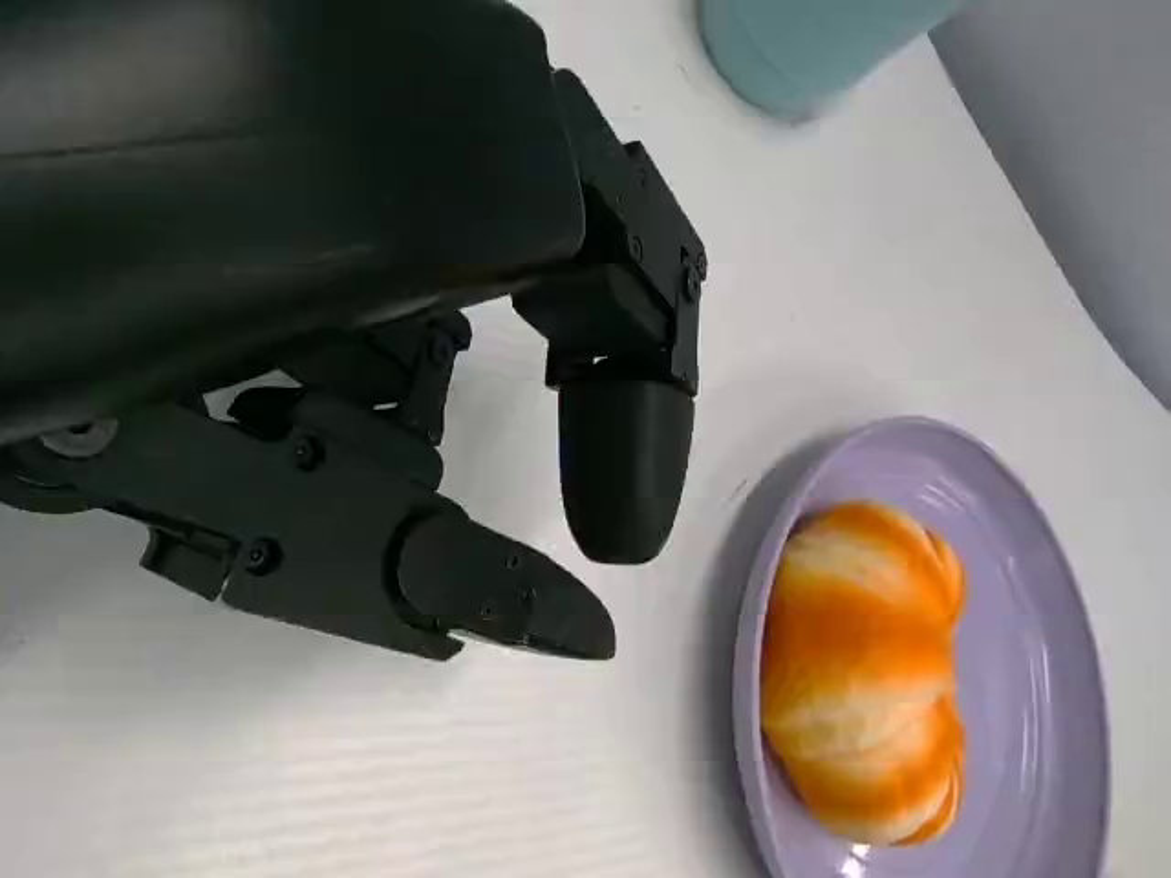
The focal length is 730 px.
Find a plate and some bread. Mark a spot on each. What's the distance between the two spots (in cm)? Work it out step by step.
Plate: at (1031, 822), depth ≈ 27.7 cm
Bread: at (860, 717), depth ≈ 19.8 cm
Offset in the image plane ≈ 12.1 cm
Depth offset = 27.7 - 19.8 = 7.9 cm
Straight-line distance = √(offset in the image plane² + depth offset²) = √(12.1² + 7.9²) = 14.5 cm
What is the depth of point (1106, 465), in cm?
38.6
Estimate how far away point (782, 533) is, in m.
0.22
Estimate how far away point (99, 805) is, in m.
0.14
